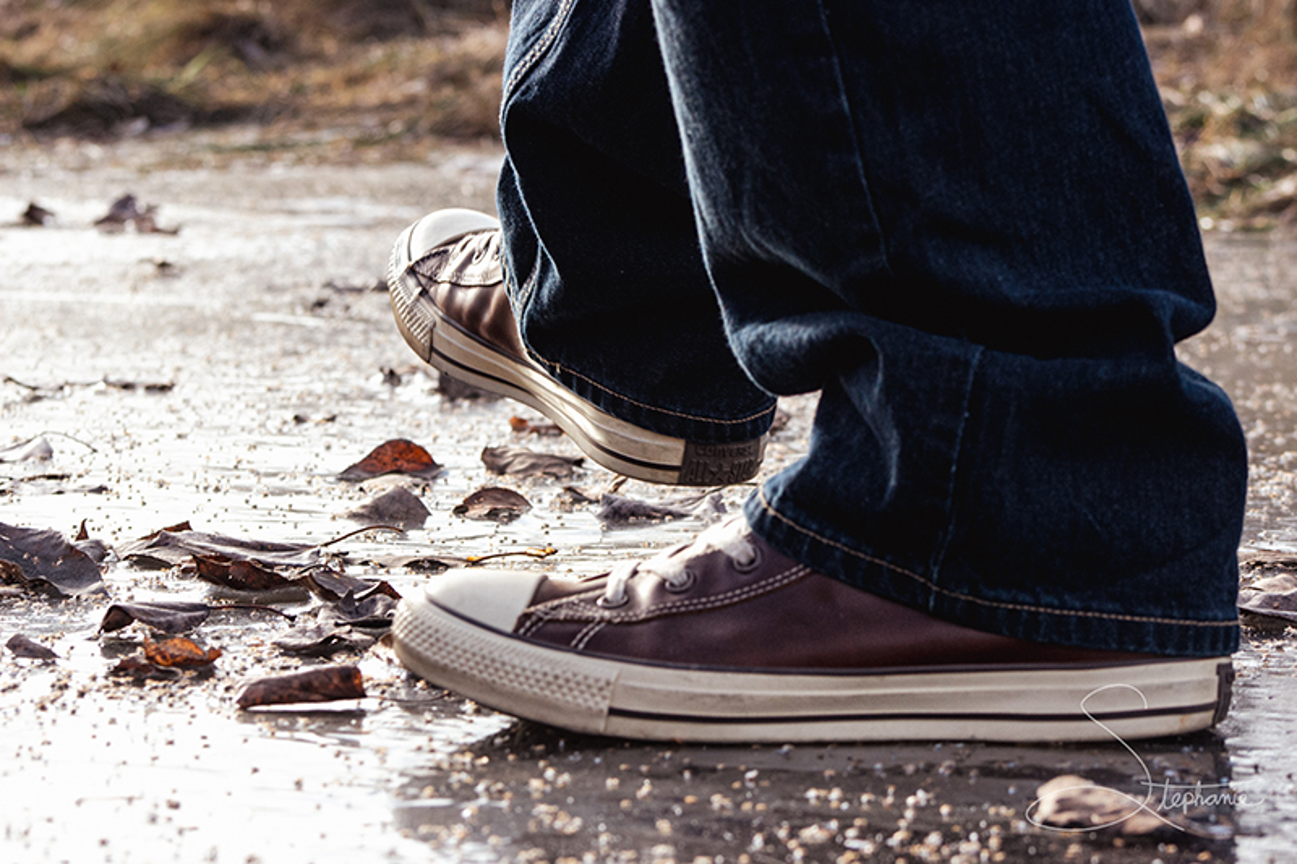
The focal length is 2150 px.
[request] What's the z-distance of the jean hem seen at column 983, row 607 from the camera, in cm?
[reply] Roughly 73cm
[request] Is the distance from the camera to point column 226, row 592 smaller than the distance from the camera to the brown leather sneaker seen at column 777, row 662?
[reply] No
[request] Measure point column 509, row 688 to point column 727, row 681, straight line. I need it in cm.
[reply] Roughly 7cm
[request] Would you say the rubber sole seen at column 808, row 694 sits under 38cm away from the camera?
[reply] No
